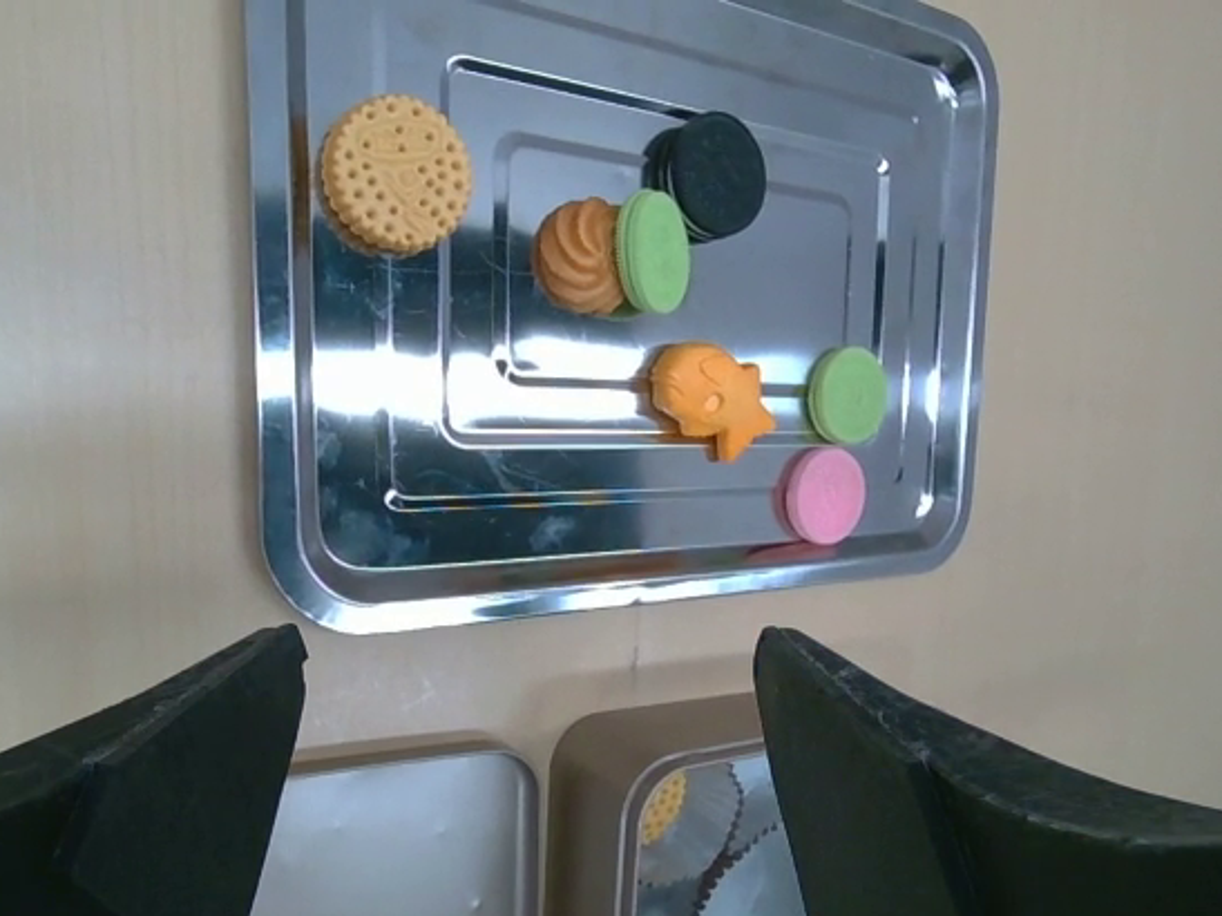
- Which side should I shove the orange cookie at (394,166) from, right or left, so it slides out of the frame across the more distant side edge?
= left
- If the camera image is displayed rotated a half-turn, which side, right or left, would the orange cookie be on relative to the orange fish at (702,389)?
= right
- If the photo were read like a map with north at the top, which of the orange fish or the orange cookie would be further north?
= the orange cookie
